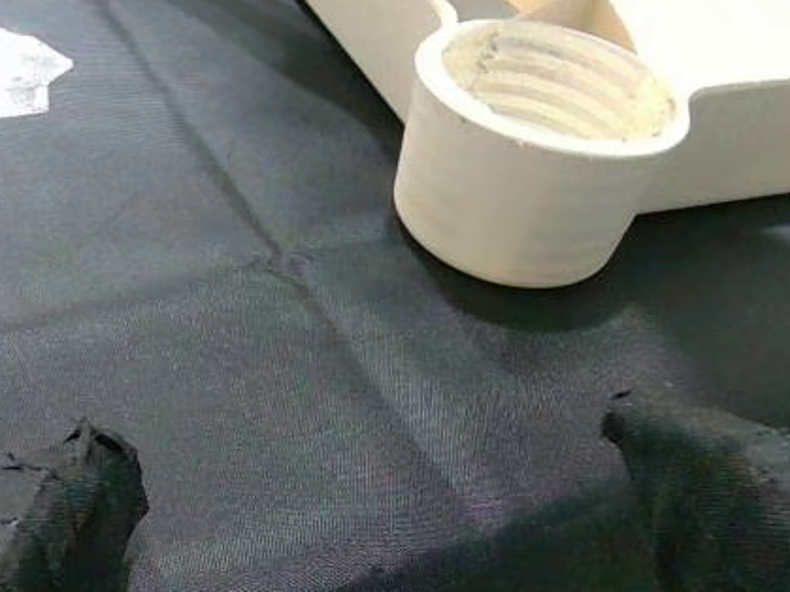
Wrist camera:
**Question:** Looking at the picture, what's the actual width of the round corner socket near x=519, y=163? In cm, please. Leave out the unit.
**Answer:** 5.1

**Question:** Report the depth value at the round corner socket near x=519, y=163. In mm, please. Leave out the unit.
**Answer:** 142

